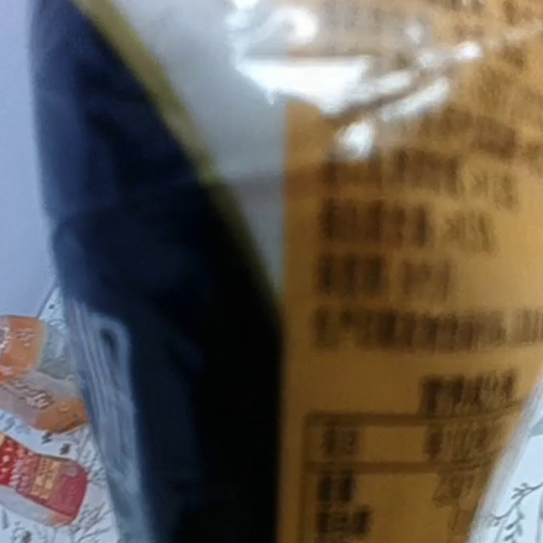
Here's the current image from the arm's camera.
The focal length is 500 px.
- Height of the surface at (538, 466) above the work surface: 0.0 cm.
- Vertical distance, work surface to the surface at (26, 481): 8.6 cm.
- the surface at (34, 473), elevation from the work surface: 8.2 cm.
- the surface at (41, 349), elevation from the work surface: 11.6 cm.
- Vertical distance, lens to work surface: 34.4 cm.
